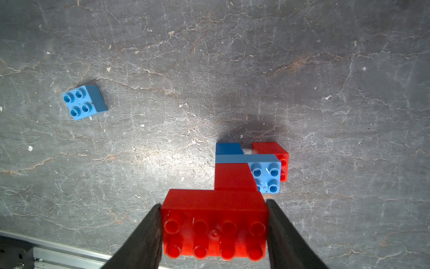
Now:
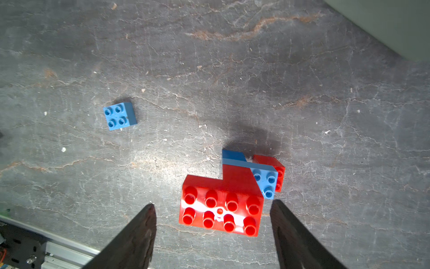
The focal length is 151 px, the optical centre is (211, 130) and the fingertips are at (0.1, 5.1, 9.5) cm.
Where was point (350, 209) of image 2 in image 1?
[355, 181]
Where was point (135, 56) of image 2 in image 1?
[92, 27]
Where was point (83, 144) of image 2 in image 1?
[51, 140]
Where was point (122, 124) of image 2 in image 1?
[87, 112]
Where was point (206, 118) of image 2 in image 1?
[186, 95]
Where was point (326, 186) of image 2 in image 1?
[328, 160]
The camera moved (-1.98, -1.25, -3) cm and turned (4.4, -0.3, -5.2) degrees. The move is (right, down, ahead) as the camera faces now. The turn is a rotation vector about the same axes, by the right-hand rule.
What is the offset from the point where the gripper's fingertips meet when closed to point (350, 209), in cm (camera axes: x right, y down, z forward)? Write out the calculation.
Match in image 1: (355, 181)
Lens distortion: small
Without the rotation = (355, 181) rotated by (-4.4, 0.3, 5.2) degrees = (355, 208)
Disparity in x = 355 − 350 = 5 px, too small to triangulate
Depth ≈ 23.1 cm
Right of the camera ≈ 21.4 cm
Down from the camera ≈ 11.3 cm
Offset = (right, down, depth) − fingertips = (21.4, 11.3, 23.1) − (0.1, 5.1, 9.5) = (21.3, 6.2, 13.6) cm
Would the fingertips close on that exact spot? no
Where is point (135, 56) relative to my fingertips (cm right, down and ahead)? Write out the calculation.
Match in image 1: (92, 27)
Lens distortion: small
Without the rotation = (92, 27) rotated by (-4.4, 0.3, 5.2) degrees = (108, 34)
Disparity in x = 108 − 135 = -27 px
Pixels from centre = 108 − 211 = -103 px
Depth = (focal length × move right − pixels from centre × move ahead) / disparity = (151 × (-1.98) − (-103) × (-3)) / (-27) = (-298.98 − 309) / (-27) = -607.98 / (-27) = 22.5 cm
Right of the camera ≈ -11.4 cm
Down from the camera ≈ -10.3 cm
Offset = (right, down, depth) − fingertips = (-11.4, -10.3, 22.5) − (0.1, 5.1, 9.5) = (-11.5, -15.4, 13.0) cm
Would the fingertips close on that exact spot? no
